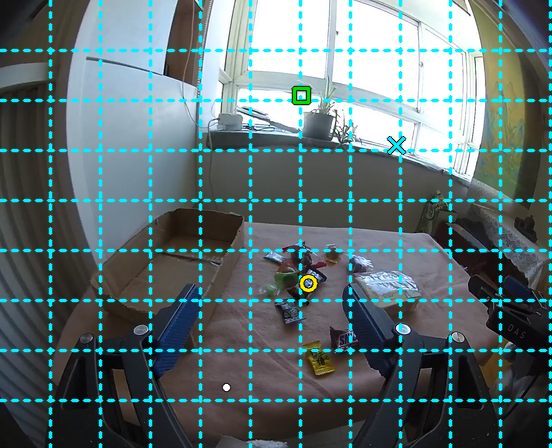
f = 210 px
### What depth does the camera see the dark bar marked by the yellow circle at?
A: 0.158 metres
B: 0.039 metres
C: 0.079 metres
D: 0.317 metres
D

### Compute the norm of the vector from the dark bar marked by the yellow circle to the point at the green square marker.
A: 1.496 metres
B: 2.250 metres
A

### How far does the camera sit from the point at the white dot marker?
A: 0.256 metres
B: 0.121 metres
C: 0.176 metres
C

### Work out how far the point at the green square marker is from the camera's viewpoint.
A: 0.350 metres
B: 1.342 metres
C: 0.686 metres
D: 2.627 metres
B

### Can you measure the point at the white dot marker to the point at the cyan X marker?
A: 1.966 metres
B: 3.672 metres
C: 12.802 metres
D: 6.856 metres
A

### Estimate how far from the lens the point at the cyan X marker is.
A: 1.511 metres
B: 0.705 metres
A

